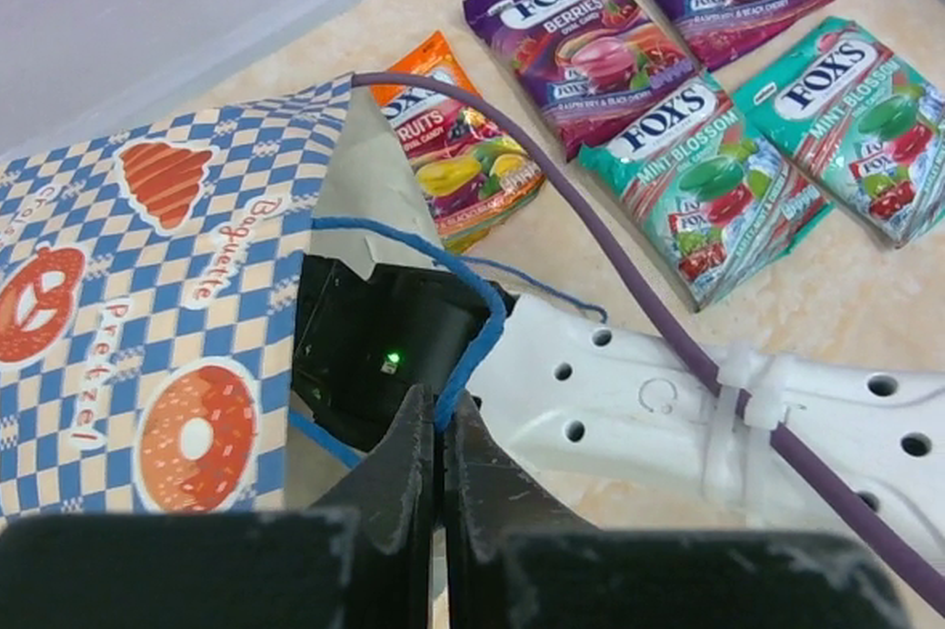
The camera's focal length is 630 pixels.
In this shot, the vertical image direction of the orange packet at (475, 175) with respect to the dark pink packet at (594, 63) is down.
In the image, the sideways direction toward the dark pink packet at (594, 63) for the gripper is right.
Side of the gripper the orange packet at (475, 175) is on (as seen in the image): right
